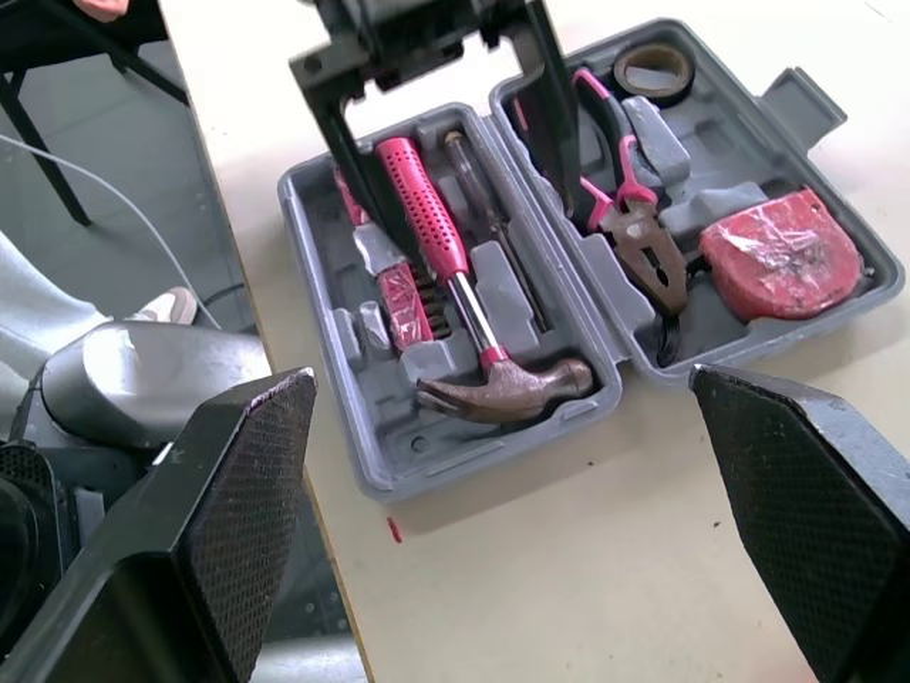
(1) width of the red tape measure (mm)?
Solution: 59 mm
